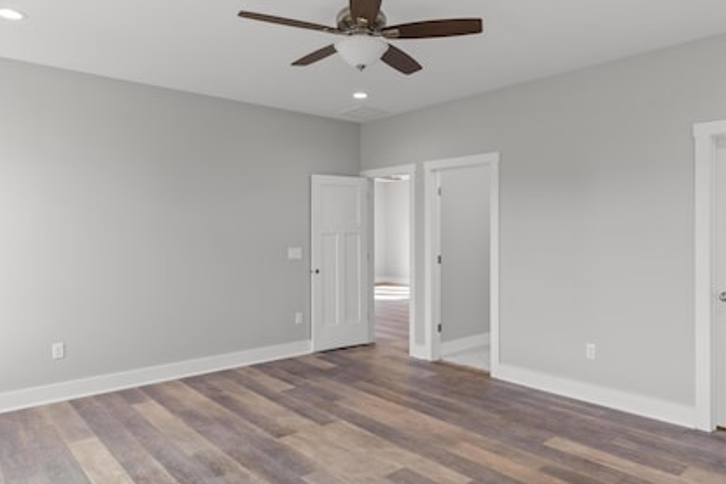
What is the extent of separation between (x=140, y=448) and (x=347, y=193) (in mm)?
3716

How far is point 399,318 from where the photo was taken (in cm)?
851

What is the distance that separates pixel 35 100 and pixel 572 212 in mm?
4555

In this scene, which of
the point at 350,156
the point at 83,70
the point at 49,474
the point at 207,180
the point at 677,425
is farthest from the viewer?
the point at 350,156

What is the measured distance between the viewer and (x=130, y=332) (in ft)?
15.9

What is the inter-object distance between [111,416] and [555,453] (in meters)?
3.25

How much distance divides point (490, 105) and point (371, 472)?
11.6ft

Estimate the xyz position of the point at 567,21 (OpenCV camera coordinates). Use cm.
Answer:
(134, -145, 336)

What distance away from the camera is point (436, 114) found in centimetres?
560

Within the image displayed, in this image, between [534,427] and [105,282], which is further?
[105,282]

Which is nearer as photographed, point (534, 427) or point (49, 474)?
point (49, 474)

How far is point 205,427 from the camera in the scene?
3.84 meters

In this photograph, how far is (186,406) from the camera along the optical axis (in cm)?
430

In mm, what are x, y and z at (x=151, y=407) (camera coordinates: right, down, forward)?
(-1700, 1336, 4260)

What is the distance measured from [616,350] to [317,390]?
2.54 m

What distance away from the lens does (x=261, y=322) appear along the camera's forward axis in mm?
5719

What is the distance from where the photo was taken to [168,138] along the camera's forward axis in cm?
504

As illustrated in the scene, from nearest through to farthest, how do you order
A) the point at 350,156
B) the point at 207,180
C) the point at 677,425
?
1. the point at 677,425
2. the point at 207,180
3. the point at 350,156

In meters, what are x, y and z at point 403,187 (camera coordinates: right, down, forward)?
(1.04, -1.40, 13.29)

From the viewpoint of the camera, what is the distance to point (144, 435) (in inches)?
145

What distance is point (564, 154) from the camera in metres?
4.47

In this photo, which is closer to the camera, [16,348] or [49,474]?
[49,474]

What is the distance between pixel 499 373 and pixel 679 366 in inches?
63.5
